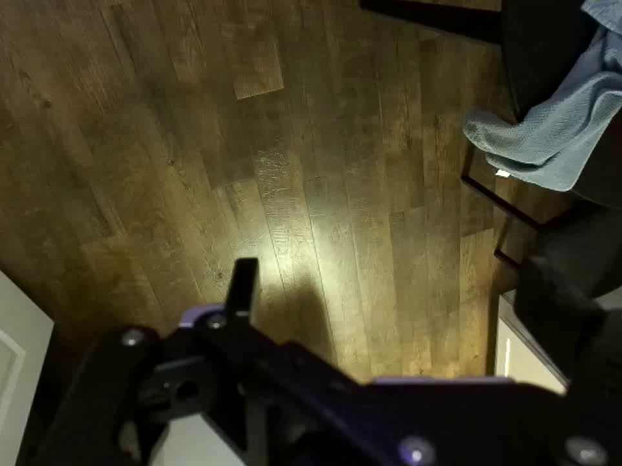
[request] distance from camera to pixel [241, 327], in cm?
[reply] 11.5 cm
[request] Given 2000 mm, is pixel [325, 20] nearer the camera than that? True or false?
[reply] true
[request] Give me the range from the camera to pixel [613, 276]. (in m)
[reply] 1.603 m
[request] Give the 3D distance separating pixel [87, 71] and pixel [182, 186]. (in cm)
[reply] 42.1 cm
